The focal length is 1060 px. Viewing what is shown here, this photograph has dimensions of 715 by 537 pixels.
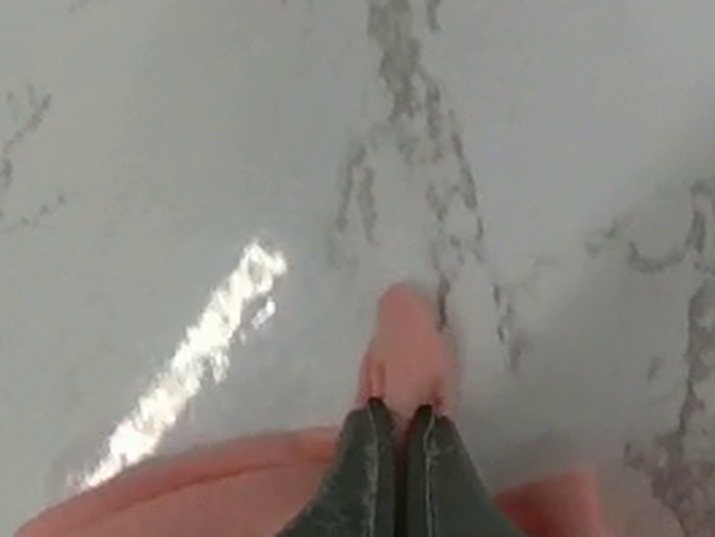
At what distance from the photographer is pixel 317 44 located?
0.510 ft

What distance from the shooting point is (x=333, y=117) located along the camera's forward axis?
0.155 metres

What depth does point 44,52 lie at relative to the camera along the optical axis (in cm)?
16.1

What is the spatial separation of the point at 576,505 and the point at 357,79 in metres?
0.069

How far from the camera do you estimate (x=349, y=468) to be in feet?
0.394

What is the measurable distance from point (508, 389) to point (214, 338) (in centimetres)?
4.4

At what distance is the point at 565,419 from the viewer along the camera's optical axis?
15.0 cm

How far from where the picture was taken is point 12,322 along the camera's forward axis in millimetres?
161

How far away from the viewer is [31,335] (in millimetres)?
161

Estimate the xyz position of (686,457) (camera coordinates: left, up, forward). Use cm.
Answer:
(-4.7, -2.7, 14.8)

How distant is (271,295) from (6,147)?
4.6cm

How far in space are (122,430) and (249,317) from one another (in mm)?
26

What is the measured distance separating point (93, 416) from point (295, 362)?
0.104ft

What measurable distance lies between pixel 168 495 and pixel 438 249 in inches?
2.07

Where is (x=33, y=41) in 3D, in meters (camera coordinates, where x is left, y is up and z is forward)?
(0.048, 0.034, 0.161)

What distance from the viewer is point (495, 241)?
152 mm

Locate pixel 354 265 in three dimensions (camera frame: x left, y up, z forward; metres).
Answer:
(0.000, 0.000, 0.154)

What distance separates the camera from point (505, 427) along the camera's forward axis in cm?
15.1
